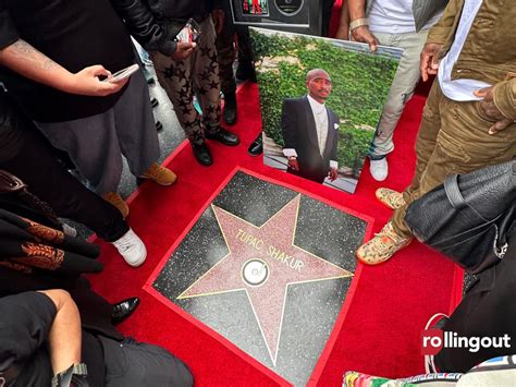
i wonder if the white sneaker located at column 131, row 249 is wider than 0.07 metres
yes
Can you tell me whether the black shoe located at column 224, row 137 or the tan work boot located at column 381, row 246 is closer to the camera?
the tan work boot
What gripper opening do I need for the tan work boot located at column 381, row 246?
0.12 metres
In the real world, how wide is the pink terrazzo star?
0.70 metres
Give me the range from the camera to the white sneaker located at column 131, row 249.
2.10 metres
